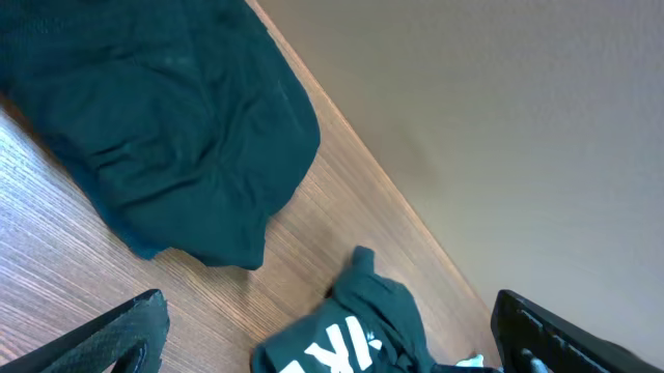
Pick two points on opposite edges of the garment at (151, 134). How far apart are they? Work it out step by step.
Physical span: about 30.2 cm
Opposite edges: (39, 134), (319, 134)
Apparent span = 319 - 39 = 280 px
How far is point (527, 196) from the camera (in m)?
0.546
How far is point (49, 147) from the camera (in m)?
0.310
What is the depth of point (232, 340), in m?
0.407
